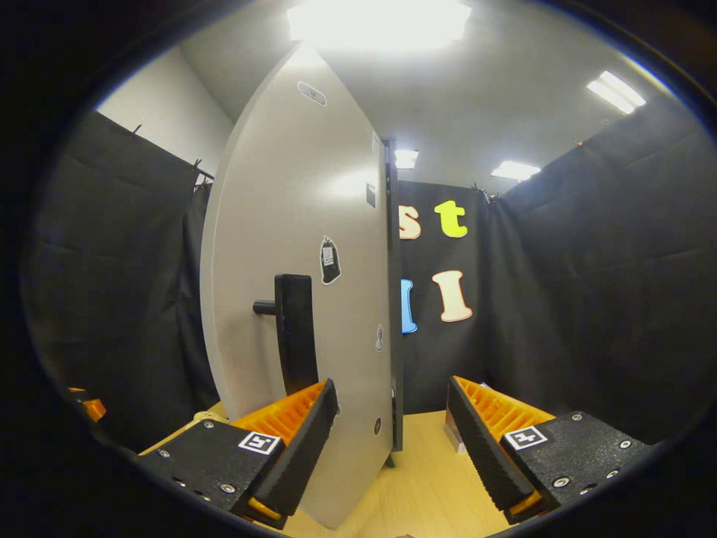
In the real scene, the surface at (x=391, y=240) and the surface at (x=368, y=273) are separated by 13.2 centimeters, point to point.
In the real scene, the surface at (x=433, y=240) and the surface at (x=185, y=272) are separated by 124.2 centimeters, point to point.
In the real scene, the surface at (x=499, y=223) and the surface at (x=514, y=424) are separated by 133.9 centimeters, point to point.
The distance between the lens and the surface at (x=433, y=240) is 121.9 centimeters.
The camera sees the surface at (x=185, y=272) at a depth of 86.3 centimeters.
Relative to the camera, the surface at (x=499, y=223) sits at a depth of 114.0 centimeters.
